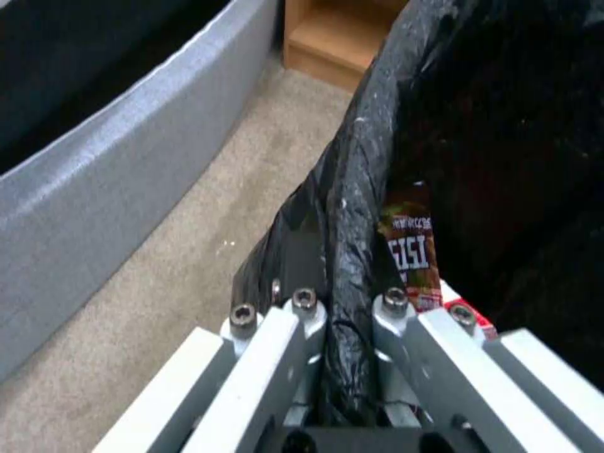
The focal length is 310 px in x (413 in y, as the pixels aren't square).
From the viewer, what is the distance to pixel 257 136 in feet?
2.253

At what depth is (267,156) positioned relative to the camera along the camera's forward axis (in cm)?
65.9

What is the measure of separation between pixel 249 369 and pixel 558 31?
18.9 centimetres

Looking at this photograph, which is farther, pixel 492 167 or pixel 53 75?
pixel 53 75

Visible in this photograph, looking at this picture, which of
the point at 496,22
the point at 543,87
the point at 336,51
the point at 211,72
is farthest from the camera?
the point at 336,51

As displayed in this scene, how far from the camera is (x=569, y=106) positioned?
172 mm

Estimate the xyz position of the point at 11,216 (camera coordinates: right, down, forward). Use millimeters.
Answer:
(-318, -8, 332)

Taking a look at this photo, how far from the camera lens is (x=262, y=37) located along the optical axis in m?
0.693

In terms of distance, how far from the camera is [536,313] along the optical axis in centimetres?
22.2

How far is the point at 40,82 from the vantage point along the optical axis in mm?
335

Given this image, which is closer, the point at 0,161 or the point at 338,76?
the point at 0,161

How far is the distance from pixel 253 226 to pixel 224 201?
0.073 m

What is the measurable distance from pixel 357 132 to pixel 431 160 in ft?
0.381

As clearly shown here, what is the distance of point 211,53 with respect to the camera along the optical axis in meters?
0.522

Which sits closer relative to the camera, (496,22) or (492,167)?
(496,22)

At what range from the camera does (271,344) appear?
0.257 feet

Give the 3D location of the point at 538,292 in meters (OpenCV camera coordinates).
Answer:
(0.170, 0.036, 0.220)

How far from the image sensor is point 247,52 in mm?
638

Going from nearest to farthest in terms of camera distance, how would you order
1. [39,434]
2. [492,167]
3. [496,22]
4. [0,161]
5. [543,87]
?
[496,22] → [543,87] → [492,167] → [0,161] → [39,434]

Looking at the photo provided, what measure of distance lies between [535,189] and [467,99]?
0.243 ft

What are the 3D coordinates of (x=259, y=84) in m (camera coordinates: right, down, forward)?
(-0.109, -0.270, 0.780)

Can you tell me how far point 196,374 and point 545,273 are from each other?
243 millimetres

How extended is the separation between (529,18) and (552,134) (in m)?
0.063
